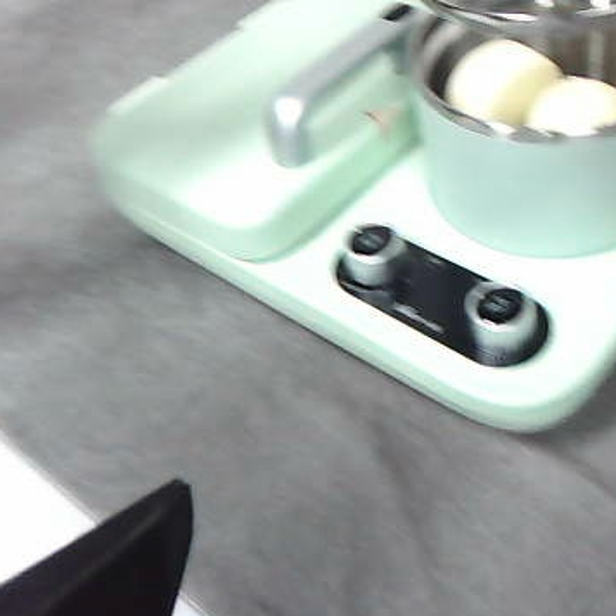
1. To slide the smooth cream-white bun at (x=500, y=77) toward the centre of the photo, which side of it should I push, left or right?
right
2. To back off from the smooth cream-white bun, should the gripper head right or left in the camera's view?
left
3. If a conveyor moved the curved chrome handle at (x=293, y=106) sideways until it reached the gripper, would it carry the curved chrome handle left or right in the camera image?
right
